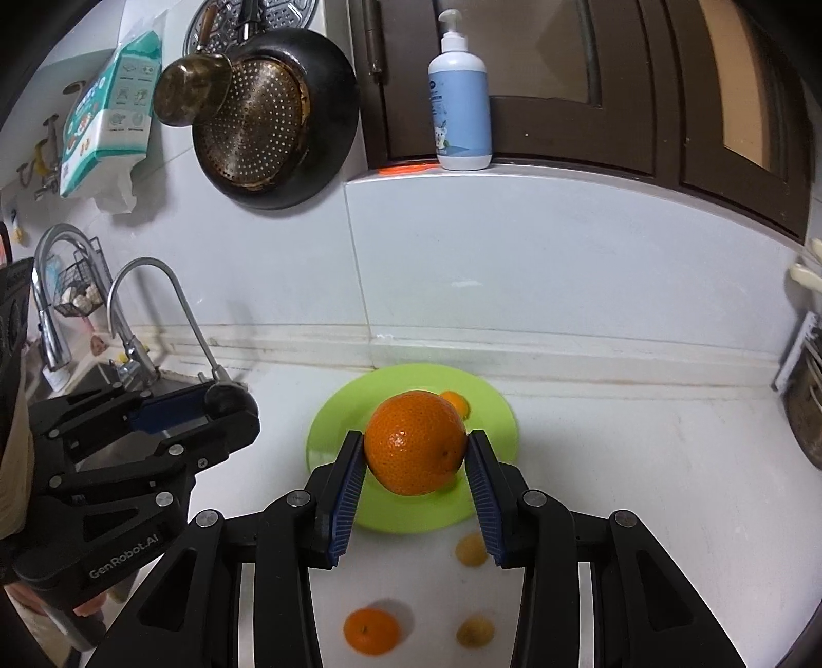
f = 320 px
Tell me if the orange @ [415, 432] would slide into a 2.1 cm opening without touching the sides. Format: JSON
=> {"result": false}
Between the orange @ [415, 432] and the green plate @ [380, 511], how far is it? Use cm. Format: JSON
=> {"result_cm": 18.8}
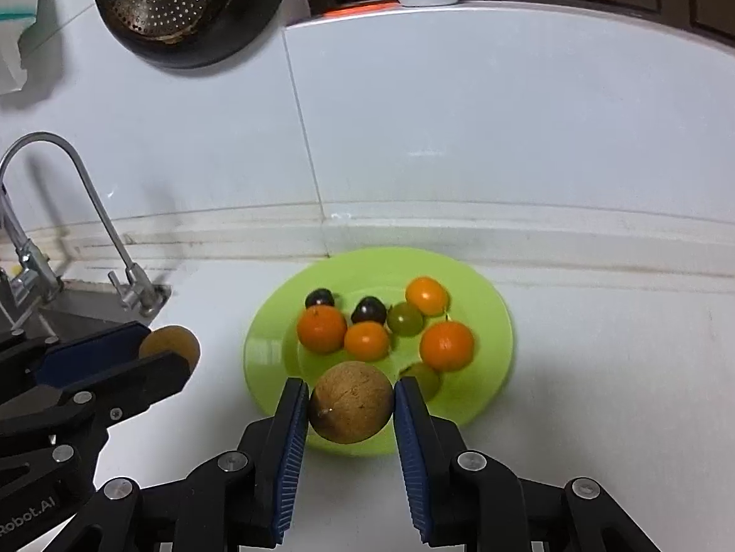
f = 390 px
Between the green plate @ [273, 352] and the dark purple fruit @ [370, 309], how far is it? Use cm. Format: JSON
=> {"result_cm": 8.8}
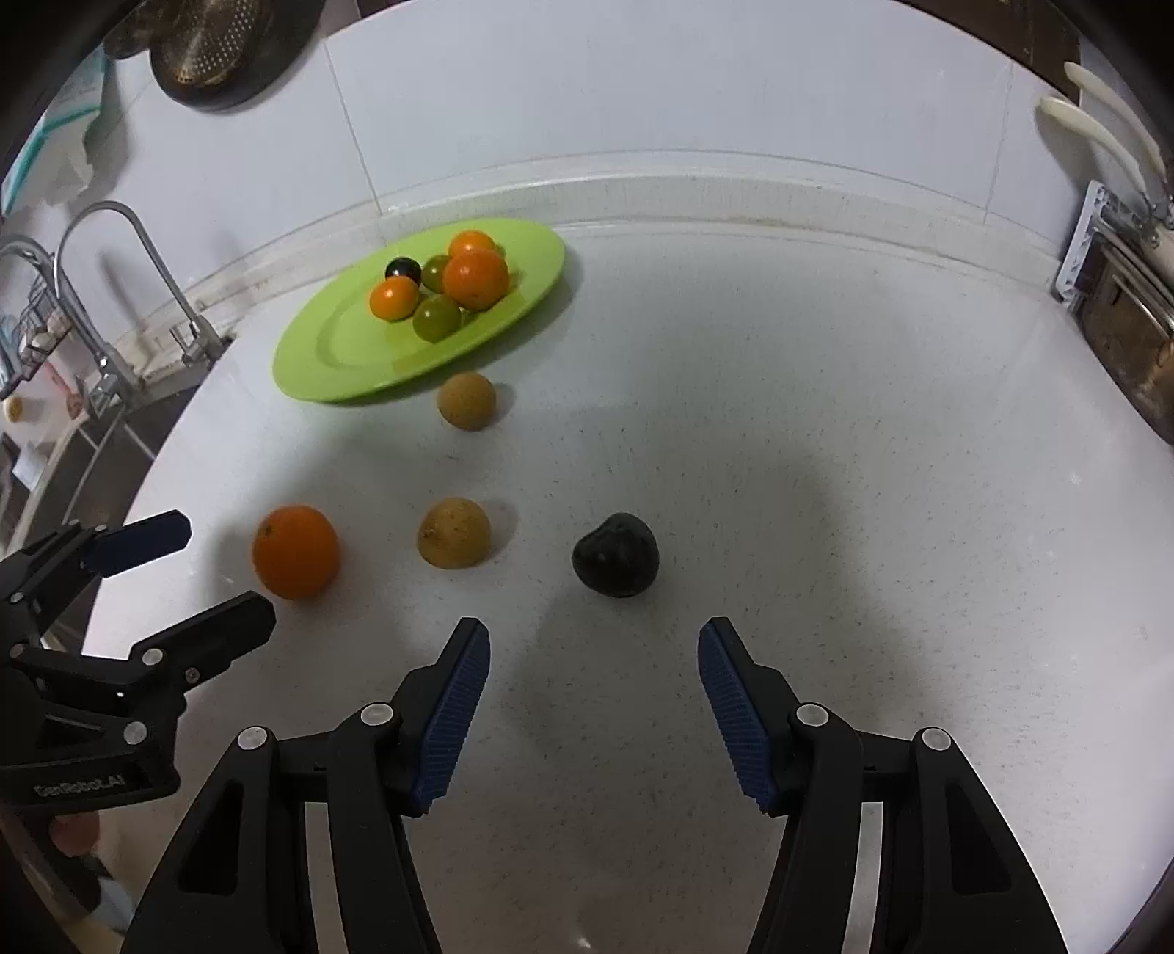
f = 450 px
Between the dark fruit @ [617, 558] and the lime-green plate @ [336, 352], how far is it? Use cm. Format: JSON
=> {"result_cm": 24.9}
